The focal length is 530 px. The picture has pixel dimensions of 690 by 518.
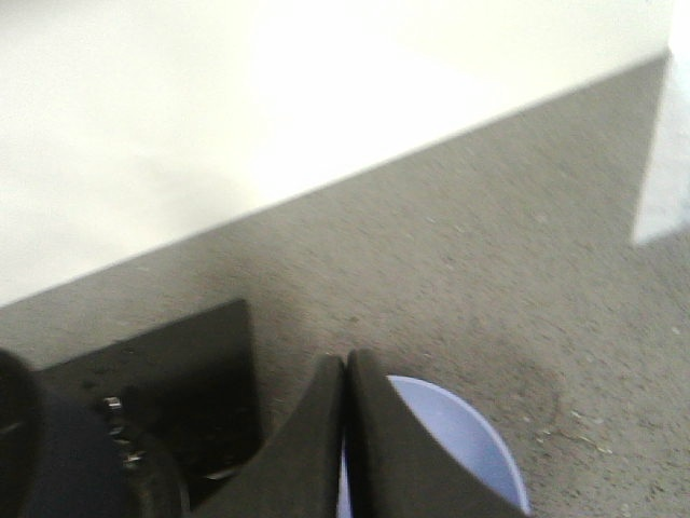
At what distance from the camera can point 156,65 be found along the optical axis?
16.37 inches

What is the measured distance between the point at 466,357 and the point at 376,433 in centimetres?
32.8

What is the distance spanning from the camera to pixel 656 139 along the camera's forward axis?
0.48 meters

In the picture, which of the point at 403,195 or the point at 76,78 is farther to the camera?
the point at 403,195

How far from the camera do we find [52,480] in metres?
0.28

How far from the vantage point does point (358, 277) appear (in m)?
0.47

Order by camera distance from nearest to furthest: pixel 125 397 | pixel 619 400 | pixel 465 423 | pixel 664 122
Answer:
pixel 465 423, pixel 619 400, pixel 125 397, pixel 664 122

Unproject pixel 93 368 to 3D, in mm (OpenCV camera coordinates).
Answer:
(-231, 109, 479)

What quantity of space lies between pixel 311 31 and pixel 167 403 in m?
0.32

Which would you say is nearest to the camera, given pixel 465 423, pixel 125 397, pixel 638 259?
pixel 465 423

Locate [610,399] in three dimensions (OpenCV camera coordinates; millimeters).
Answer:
(171, 99, 349)

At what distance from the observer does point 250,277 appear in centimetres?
50.1

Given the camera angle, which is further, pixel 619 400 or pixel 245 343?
pixel 245 343

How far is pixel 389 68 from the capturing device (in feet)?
1.54

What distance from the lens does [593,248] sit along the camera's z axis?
0.42 m

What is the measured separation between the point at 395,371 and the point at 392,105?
0.25 m

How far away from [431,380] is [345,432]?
309 mm

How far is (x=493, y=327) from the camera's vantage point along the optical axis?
403mm

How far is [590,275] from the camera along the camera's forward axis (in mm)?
410

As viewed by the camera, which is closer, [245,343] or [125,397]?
[125,397]

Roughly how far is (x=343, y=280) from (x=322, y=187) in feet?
0.41

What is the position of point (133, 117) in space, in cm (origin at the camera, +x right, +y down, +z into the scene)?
(-18.0, -10.9, 44.3)

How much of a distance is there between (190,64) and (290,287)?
205 millimetres
